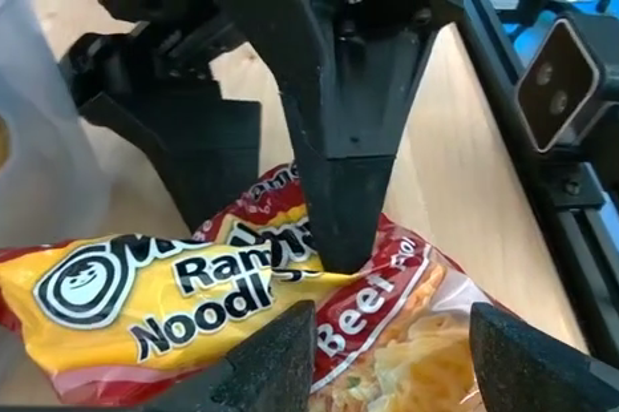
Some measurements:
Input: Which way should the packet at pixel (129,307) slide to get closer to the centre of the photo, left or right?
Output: right
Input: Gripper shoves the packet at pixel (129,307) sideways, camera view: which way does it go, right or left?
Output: left
